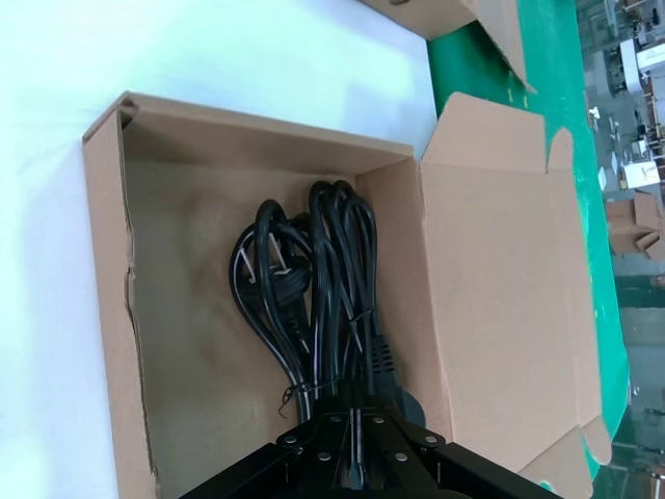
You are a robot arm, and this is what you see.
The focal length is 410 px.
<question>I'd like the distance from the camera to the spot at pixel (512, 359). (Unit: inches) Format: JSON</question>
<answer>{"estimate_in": 12.0}</answer>
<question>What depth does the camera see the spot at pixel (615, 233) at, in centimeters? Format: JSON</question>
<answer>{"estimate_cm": 330.4}</answer>
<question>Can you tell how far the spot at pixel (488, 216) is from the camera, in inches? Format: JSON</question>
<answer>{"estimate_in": 11.6}</answer>
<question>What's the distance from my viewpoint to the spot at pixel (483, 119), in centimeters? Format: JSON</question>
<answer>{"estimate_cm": 28.0}</answer>
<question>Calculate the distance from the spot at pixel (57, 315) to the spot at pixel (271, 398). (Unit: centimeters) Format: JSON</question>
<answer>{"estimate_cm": 11.1}</answer>
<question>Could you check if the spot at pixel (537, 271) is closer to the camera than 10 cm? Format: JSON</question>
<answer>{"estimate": false}</answer>
